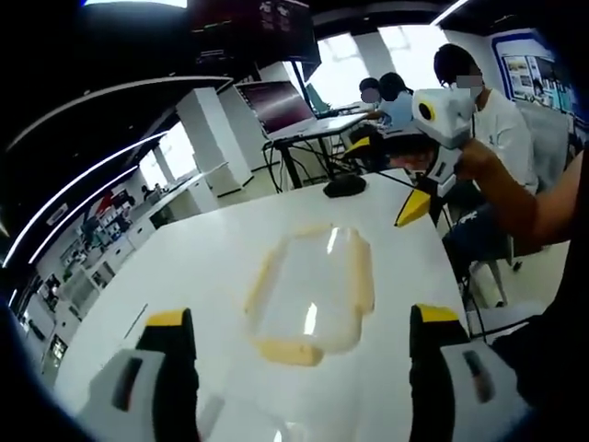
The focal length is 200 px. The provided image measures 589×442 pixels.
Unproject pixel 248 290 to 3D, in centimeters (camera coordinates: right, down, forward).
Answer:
(-7.7, 10.8, 27.7)

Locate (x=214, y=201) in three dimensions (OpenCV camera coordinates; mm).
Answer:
(-1343, -298, 2877)

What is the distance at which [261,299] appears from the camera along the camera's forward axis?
0.815ft

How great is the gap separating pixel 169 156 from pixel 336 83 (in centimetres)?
480.3

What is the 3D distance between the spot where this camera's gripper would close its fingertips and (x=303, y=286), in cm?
12.9

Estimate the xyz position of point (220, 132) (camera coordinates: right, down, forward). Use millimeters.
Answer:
(-1664, -1847, 3558)

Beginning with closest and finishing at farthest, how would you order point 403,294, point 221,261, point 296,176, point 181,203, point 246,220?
point 403,294
point 221,261
point 246,220
point 296,176
point 181,203

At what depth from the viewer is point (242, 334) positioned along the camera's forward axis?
209 millimetres

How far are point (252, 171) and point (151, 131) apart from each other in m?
3.087

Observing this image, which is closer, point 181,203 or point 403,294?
point 403,294

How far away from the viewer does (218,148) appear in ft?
11.546

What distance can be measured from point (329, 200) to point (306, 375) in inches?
14.04

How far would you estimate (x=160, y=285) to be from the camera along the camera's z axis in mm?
376

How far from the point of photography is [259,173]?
4.568 meters

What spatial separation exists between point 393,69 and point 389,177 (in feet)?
14.663

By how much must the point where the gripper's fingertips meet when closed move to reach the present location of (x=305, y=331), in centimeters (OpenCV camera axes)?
(0.9, 7.1, 6.2)

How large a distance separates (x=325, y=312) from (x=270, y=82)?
80.0 centimetres

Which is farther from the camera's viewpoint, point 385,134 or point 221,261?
point 221,261

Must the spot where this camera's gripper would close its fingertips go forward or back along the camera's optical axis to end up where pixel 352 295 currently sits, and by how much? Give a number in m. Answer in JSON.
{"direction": "forward", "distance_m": 0.072}

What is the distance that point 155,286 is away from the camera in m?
0.381

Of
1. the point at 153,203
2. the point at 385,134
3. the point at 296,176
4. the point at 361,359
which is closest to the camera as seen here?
the point at 361,359

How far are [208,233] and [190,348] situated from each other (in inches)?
20.51

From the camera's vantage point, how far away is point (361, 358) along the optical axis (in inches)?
5.56

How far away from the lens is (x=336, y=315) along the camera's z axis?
19.2cm

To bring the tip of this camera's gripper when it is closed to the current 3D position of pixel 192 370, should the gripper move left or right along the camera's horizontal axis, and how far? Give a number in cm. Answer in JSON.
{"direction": "left", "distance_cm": 4.3}

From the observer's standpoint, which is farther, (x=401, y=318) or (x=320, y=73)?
(x=320, y=73)

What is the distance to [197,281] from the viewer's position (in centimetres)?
34.4
